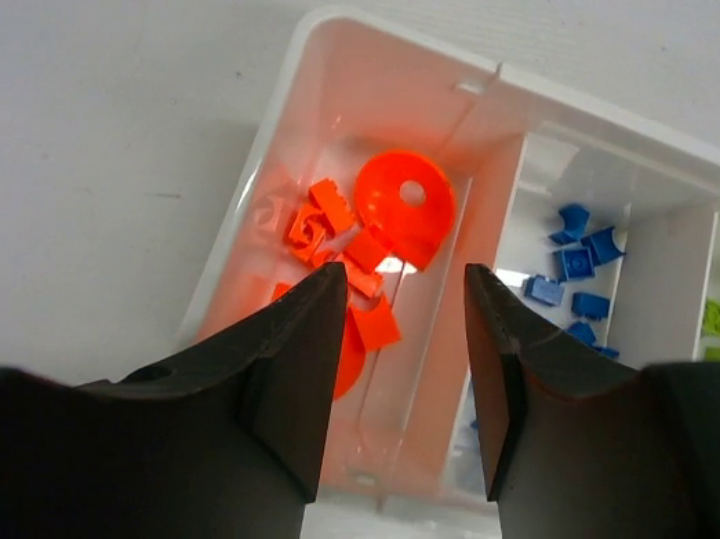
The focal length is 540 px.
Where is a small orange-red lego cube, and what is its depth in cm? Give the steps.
Pixel: (377, 324)
Edge pixels: (370, 309), (384, 345)
Apparent size = √((384 - 370)² + (345 - 309)²) = 39 px
Real size ≈ 1.6 cm
Depth = focal length · real size / apparent size = 540 · 1.6 / 39 = 22.2 cm
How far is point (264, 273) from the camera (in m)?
0.216
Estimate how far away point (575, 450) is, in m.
0.051
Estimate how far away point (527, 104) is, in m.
0.188
